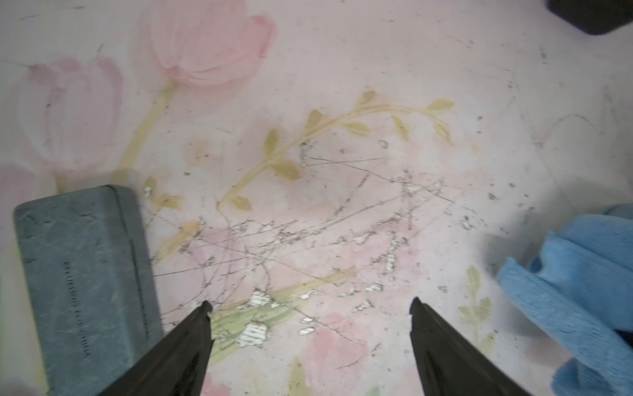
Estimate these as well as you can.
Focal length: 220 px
**Question:** closer to camera: the spot at (x=187, y=116) or the grey-green hard case located at (x=86, y=291)?
**Answer:** the grey-green hard case located at (x=86, y=291)

**Question:** What's the depth of the table located at (x=342, y=102) in this frame? Report lengths in centimeters. No need to be exact.
**Answer:** 21 centimeters

**Question:** Work out how far the grey-green hard case located at (x=86, y=291) is from the table located at (x=342, y=102). Report lengths in centimeters. No need to be exact.
**Answer:** 25 centimeters

**Question:** Report the point-to-point distance between the spot at (x=170, y=234) and the spot at (x=426, y=160). Report lengths in centimeters. No need to be exact.
**Answer:** 25 centimeters

**Question:** camera to the spot at (x=340, y=93) distance pls
Report lengths in centimeters. No need to be exact.
**Answer:** 21 centimeters

**Question:** What is the true 3D distance from the spot at (x=290, y=106) to the spot at (x=494, y=72)? Report lengths in centimeters. No need to be exact.
**Answer:** 21 centimeters

